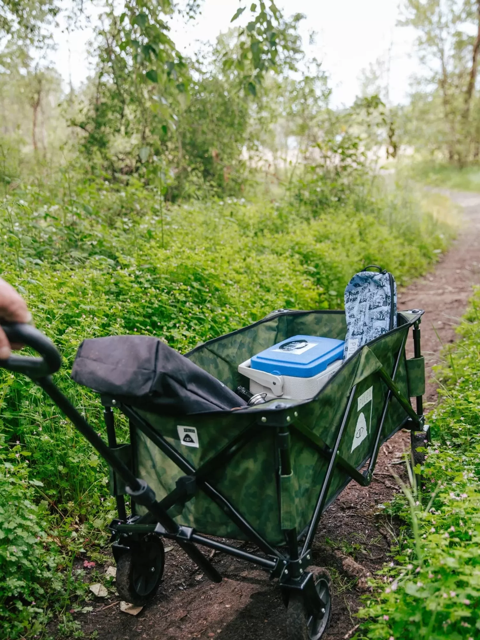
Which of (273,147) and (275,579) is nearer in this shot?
(275,579)

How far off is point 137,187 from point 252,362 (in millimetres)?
3963

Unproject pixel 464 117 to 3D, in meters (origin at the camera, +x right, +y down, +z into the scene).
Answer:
(10.47, -9.43, 24.20)

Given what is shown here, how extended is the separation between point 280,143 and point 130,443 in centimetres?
1141

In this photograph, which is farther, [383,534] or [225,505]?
[383,534]

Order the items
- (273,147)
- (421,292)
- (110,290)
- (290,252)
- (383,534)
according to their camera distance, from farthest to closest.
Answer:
(273,147) → (421,292) → (290,252) → (110,290) → (383,534)

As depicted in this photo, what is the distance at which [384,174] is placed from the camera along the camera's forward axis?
13.3 meters

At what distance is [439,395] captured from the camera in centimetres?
417

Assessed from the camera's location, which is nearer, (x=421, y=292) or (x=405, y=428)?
(x=405, y=428)

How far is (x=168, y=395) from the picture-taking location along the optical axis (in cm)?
180

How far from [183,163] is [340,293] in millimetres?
3826

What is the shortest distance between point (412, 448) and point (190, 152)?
24.1 ft

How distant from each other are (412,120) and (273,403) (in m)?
24.9

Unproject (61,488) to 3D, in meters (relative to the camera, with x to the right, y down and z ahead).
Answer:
(-0.96, 0.91, 2.80)

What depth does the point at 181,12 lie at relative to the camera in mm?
7473

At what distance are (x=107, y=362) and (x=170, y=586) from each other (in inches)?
52.4

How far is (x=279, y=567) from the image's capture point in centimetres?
187

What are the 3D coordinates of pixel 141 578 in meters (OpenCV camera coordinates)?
(-0.44, 1.16, 2.33)

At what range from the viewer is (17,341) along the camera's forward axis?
137 centimetres

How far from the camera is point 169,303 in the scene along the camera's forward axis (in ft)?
14.1

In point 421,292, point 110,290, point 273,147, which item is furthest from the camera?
point 273,147

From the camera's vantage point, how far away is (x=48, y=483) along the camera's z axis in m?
2.81

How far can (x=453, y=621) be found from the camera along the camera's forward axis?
5.24ft
